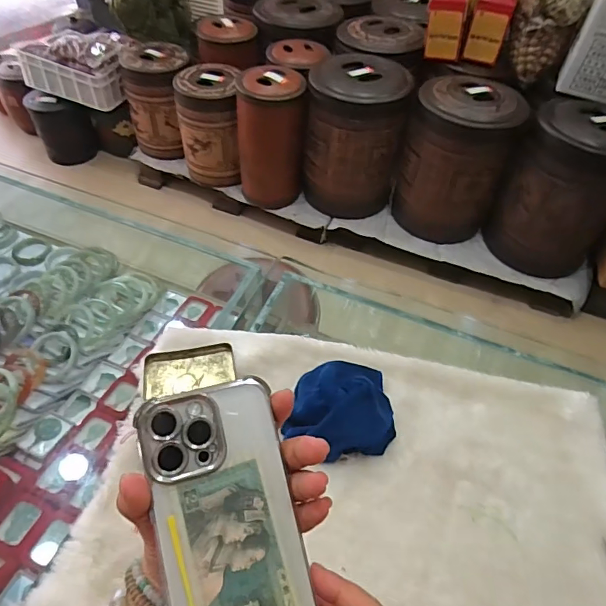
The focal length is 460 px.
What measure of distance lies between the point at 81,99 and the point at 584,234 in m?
2.105

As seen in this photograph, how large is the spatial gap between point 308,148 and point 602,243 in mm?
1127

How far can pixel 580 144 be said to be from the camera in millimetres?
1417

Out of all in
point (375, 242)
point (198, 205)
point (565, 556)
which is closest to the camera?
point (565, 556)

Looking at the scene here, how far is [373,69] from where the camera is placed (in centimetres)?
163.6

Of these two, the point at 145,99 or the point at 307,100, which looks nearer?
the point at 307,100

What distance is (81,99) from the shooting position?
2.034 metres

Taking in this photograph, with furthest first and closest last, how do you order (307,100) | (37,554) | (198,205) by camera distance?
(198,205), (307,100), (37,554)

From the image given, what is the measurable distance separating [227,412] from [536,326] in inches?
73.84

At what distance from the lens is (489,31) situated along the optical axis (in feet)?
5.408

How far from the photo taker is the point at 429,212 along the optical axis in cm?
178.2

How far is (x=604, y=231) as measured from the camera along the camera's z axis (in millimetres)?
1623

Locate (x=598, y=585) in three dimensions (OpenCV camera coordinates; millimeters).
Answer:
(298, 284, 467)

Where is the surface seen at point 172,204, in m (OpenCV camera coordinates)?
(-0.643, -0.485, 2.289)

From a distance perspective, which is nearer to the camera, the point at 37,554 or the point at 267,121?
the point at 37,554

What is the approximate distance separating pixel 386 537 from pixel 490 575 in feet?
0.352

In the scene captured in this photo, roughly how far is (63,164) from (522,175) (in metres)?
2.141

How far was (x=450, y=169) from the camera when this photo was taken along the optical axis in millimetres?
1637

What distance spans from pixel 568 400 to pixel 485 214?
52.11 inches

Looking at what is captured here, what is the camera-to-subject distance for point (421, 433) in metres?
0.556

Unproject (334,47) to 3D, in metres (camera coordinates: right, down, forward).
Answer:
(0.135, -1.108, 2.009)

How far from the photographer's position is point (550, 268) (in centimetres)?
175.7

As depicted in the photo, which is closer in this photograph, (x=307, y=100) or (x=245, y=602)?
(x=245, y=602)
